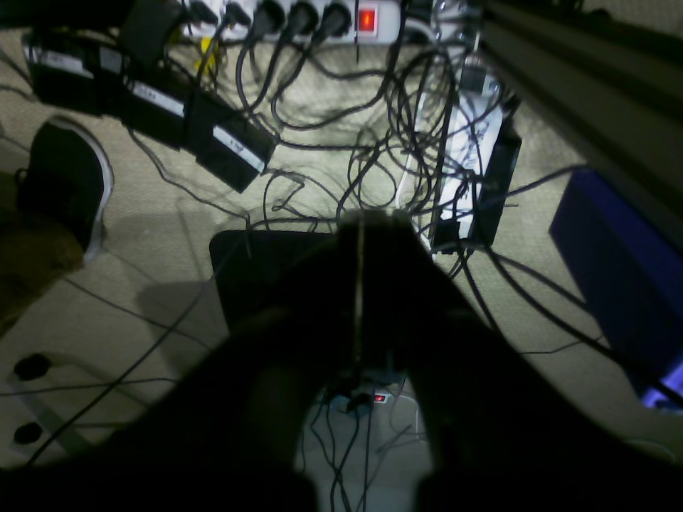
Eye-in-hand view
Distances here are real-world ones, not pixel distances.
> how far apart the spot at column 242, row 242 and the spot at column 126, row 316
34.6 cm.
> How far is the spot at column 125, row 257 from the spot at column 162, row 190?
18.4 cm.
> What is the depth value of the spot at column 162, row 190?
72.6 cm.
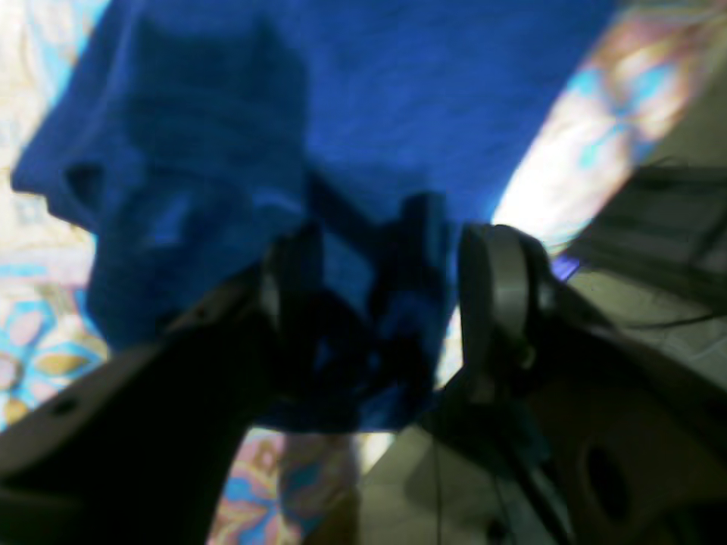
> how far apart the spot at column 510, row 105 and the T-shirt at column 366, row 91
6.0 cm.
> How far is the spot at column 166, row 160 from the spot at column 576, row 194?
17.5 cm.
> What is the depth value of the T-shirt at column 366, row 91?
16.6 cm.
